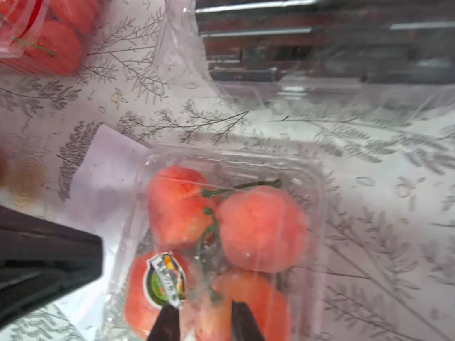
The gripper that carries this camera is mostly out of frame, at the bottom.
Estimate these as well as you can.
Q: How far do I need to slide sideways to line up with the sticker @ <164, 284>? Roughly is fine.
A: Left by 2 cm
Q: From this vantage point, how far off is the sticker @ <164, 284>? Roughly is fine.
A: 12 cm
